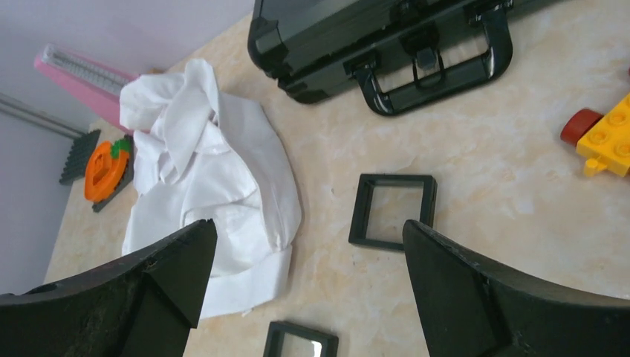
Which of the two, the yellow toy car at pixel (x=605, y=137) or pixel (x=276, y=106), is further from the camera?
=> Pixel (x=276, y=106) is farther.
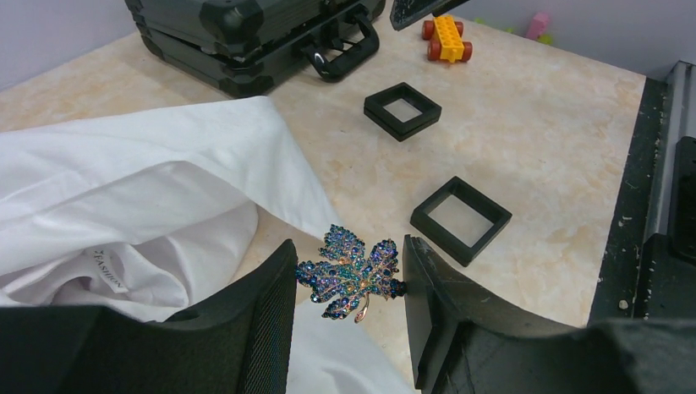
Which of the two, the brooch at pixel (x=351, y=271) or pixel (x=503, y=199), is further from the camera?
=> Pixel (x=503, y=199) is farther.
